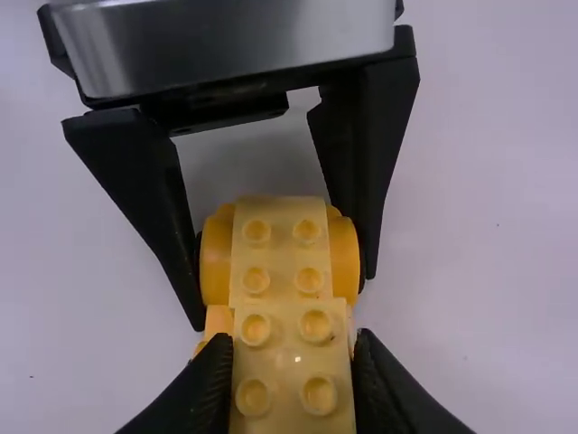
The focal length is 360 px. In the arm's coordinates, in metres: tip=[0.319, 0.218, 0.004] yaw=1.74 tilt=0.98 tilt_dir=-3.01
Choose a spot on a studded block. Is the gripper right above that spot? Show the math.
Studded block: pixel (295, 363)
Going straight down, the gripper lands at: (292, 351)
Gap right in the image ≈ 0.000 m
Gap up in the image ≈ -0.004 m
Image right, in the arm's axes = (cos(yaw), sin(yaw)) = (cos(1.74), sin(1.74)) = (-0.168, 0.986)
Image up, in the arm's axes = (-sin(yaw), cos(yaw)) = (-0.986, -0.168)
Move = gap right × image right + gap up × image up = 0.000 × (-0.168, 0.986) + (-0.004) × (-0.986, -0.168) = (0.004, 0.001) m
Target = tip + move = (0.319, 0.218) + (0.004, 0.001) = (0.323, 0.219) m
Distance to move = √(0.004² + 0.001²) = 0.004 m
Lined up (within 0.02 m)? 0.004 < 0.02, so yes
